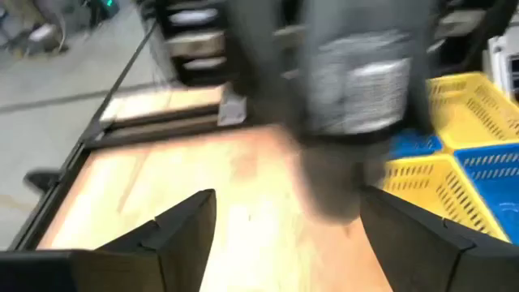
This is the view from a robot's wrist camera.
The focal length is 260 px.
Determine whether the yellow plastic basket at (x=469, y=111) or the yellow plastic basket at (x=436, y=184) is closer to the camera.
The yellow plastic basket at (x=436, y=184).

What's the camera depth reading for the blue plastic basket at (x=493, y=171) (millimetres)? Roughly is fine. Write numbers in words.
Three hundred thirty-seven millimetres.

